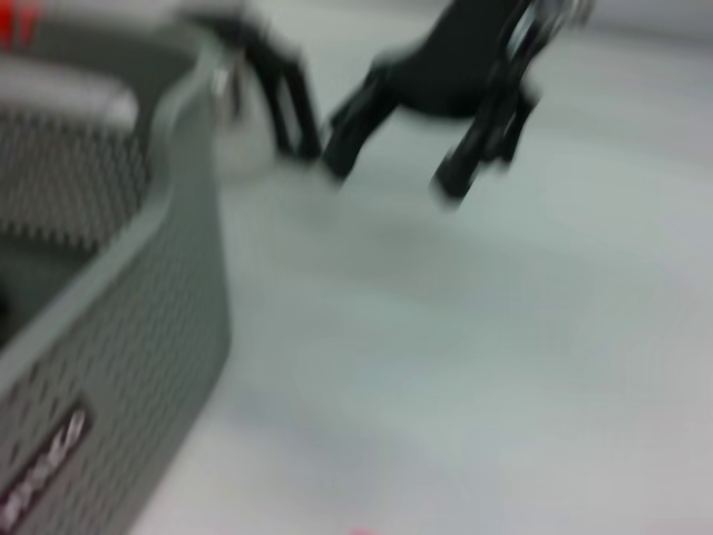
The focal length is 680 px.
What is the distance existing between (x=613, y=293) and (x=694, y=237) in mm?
99

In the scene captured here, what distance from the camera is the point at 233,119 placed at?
0.58m

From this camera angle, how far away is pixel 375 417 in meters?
0.38

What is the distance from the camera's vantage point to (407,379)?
400 millimetres

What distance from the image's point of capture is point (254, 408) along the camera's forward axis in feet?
1.25

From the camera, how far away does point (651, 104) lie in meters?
0.66

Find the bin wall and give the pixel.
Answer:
(135, 302)

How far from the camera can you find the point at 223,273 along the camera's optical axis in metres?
0.36

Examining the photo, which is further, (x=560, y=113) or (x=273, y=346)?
(x=560, y=113)

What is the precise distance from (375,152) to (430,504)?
13.01 inches

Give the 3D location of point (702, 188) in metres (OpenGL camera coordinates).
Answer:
(0.286, 0.067, -0.555)

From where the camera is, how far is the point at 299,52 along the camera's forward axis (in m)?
0.74

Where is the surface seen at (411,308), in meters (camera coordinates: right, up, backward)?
(0.041, -0.024, -0.444)

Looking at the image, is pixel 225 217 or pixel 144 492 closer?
pixel 144 492

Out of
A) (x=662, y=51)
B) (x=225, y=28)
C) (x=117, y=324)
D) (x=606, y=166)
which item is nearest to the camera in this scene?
(x=117, y=324)

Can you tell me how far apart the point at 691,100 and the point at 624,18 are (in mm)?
190

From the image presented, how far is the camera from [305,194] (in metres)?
0.54

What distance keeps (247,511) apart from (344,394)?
0.284 feet
